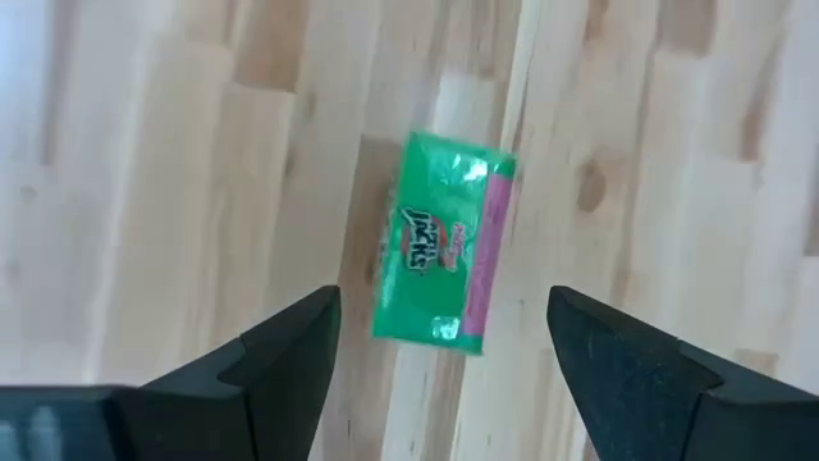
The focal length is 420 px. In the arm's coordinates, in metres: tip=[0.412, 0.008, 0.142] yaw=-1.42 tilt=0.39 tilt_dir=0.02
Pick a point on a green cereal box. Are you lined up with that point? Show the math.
Green cereal box: at (448, 213)
Spot straight below the gripper: (438, 293)
Offset right in the image ≈ 0.004 m
Offset up in the image ≈ 0.028 m
Image right, in the arm's axes = (cos(yaw), sin(yaw)) = (cos(-1.42), sin(-1.42)) = (0.150, -0.989)
Image up, in the arm's axes = (-sin(yaw), cos(yaw)) = (0.989, 0.150)
Move = offset right * image right + offset up * image up = 0.004 * (0.150, -0.989) + 0.028 * (0.989, 0.150) = (0.028, 0.000) m
New position = tip + move = (0.412, 0.008) + (0.028, 0.000) = (0.440, 0.008) m
Distance to move = sqrt(0.028^2 + 0.000^2) = 0.028 m
Lined up (within 0.02 m)? 0.028 >= 0.02, so no
